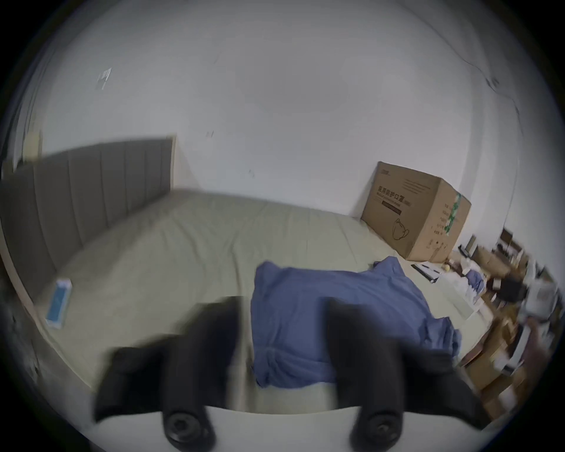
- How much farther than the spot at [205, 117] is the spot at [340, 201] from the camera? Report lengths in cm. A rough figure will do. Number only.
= 35
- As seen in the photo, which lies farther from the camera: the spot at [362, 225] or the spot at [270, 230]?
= spot at [362, 225]
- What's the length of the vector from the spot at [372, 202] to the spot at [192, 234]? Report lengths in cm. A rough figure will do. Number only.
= 123
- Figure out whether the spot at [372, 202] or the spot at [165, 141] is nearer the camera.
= spot at [165, 141]
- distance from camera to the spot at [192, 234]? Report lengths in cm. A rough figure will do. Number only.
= 59
